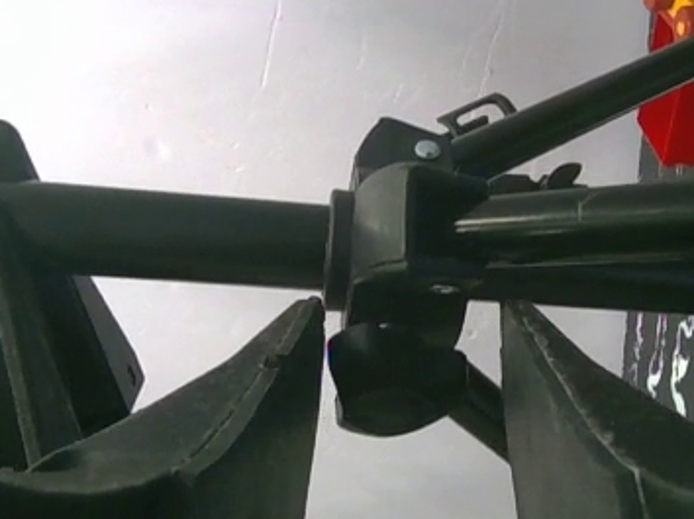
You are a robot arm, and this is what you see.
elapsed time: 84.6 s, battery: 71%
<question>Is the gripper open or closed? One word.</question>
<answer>Open</answer>
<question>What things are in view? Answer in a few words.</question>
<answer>Gripper fingers, black poles and joint, red object, pale surface</answer>
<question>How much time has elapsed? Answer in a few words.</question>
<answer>84.6 s</answer>
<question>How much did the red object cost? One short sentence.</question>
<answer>I can't tell its price from the photo.</answer>
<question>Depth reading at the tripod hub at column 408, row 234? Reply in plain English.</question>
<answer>Somewhere near 13.8cm.</answer>
